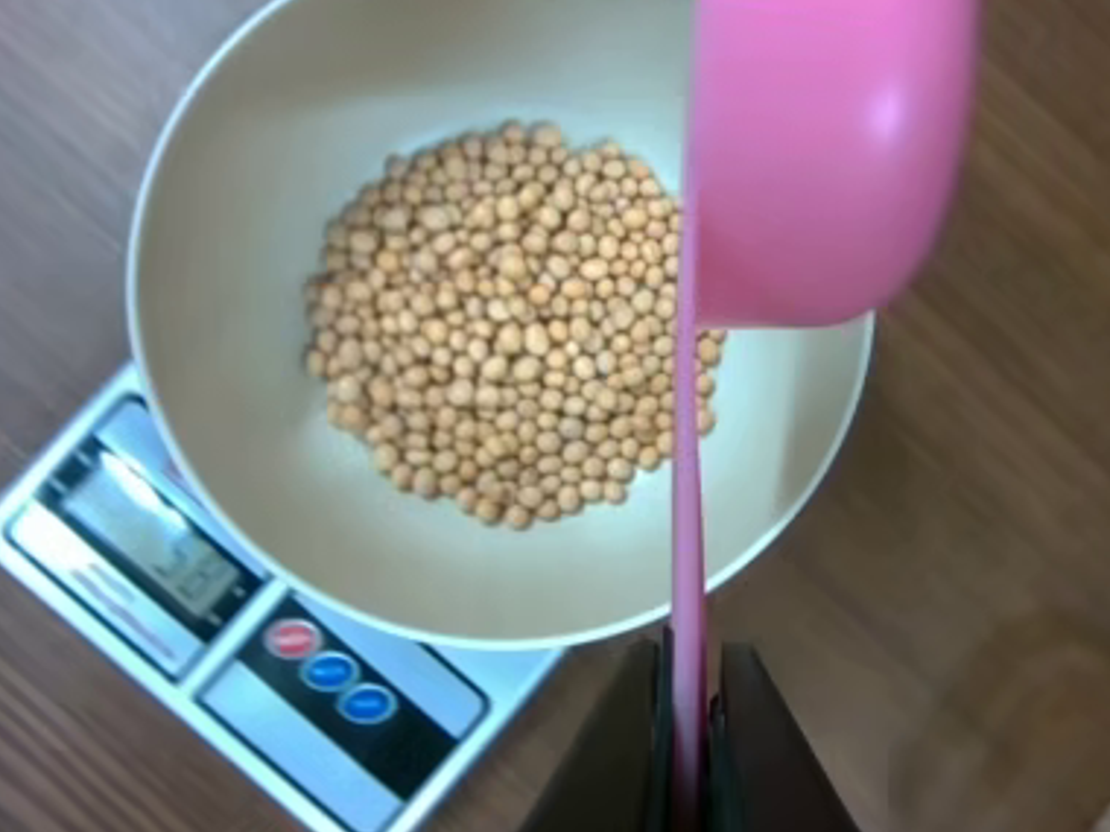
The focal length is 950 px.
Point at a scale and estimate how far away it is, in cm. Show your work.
Pixel: (346, 710)
Endpoints: (59, 432), (468, 767)
Size in pixels = √((468 - 59)² + (767 - 432)²) = 529 px
Real size ≈ 15.4 cm
Distance from the camera = focal length × real size / size in pixels = 950 × 15.4 / 529 = 27.7 cm
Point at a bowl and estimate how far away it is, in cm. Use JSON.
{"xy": [462, 30], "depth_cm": 24.8}
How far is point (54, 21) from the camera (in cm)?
30.7
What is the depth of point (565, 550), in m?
0.256
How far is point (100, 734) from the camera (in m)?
0.278
